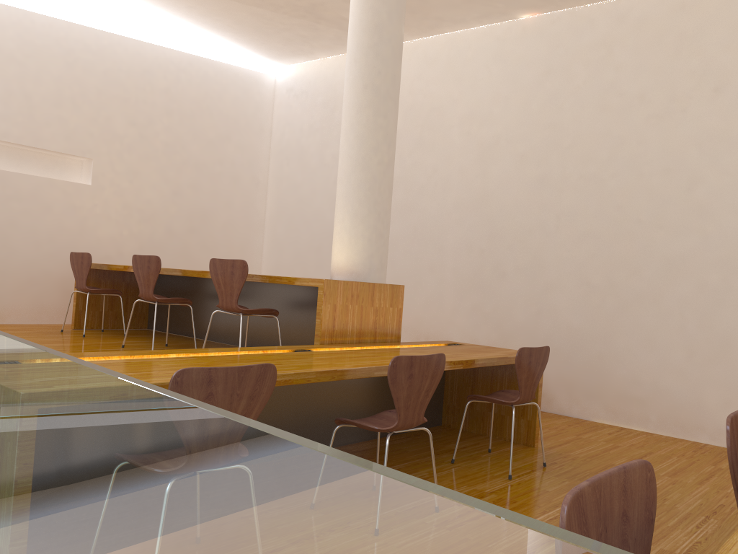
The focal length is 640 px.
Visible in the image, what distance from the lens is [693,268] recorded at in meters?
4.75

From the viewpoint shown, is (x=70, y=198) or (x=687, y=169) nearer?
(x=687, y=169)

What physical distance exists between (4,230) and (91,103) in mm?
1506

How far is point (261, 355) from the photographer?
9.67 feet

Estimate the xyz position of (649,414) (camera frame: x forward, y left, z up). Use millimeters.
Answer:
(4899, -2152, -1052)

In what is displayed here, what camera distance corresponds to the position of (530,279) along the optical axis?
561 cm

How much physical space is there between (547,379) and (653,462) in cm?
155

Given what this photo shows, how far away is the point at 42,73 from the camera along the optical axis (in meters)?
5.94

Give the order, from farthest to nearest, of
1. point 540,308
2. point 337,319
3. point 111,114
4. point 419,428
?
point 111,114, point 540,308, point 337,319, point 419,428

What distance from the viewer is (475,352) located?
154 inches

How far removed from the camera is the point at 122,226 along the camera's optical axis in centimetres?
661

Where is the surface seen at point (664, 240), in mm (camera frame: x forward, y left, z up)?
(4899, -2268, 279)

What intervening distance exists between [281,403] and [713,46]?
4083 millimetres

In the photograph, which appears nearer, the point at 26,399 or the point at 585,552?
the point at 585,552

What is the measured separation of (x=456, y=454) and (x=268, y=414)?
3.91ft

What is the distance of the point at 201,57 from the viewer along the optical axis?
7222mm

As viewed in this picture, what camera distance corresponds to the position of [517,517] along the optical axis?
0.57 m

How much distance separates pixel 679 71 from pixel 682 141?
0.55 m

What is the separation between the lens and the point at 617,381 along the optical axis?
16.6ft

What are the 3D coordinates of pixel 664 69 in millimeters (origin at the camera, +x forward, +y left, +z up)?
(4974, -2297, 1613)

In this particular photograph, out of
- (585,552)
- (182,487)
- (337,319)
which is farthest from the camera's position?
(337,319)

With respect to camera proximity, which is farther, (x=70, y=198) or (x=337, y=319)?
(x=70, y=198)

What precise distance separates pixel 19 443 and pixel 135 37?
623cm
